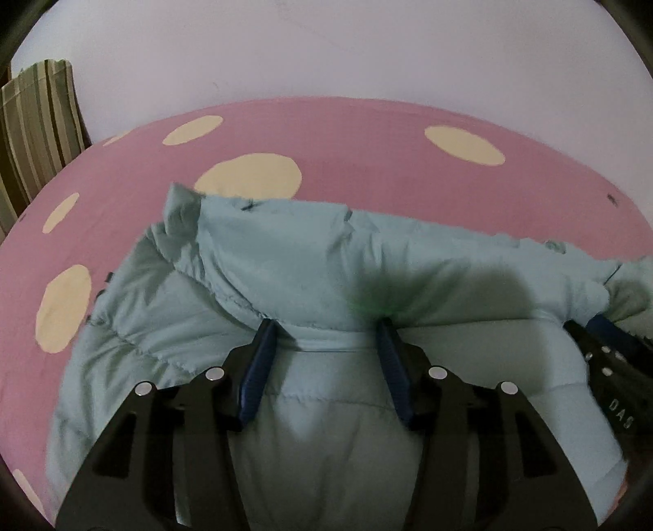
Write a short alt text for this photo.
Two black grippers hold a puffy quilted item above a polka-dot sheet.
Which object has the greater depth, pixel (412, 61) or pixel (198, 119)?
pixel (198, 119)
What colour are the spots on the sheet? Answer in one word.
Cream
Tell me how far into the scene the pale teal quilted jacket at (294, 262) sits, measured from the camera. [centimeters] A rough figure will do. Leave out the unit.
11
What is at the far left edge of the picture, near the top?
It is a piece of striped fabric, partly in view.
